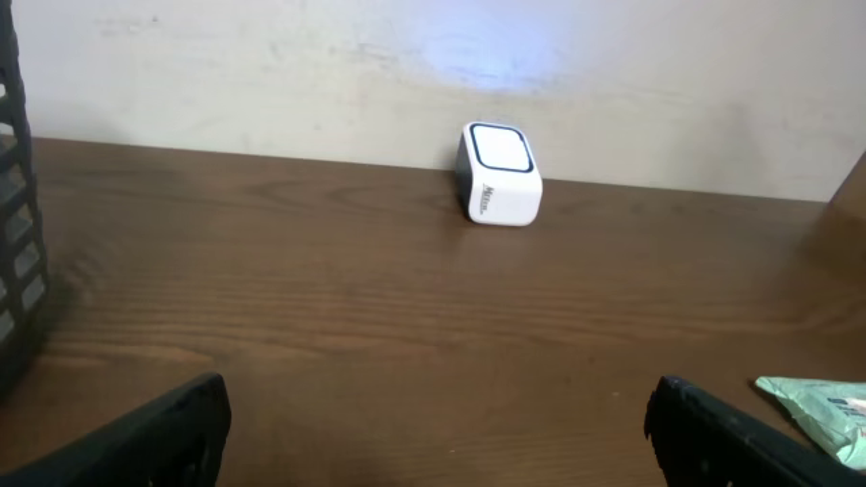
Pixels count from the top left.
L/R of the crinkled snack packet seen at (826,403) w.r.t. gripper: Right.
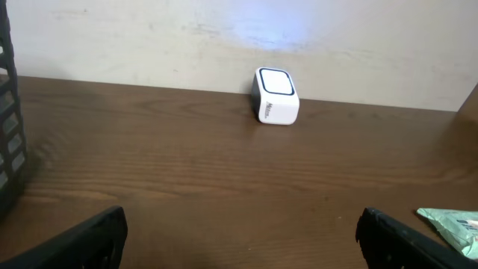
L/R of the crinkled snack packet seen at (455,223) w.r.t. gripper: Right.
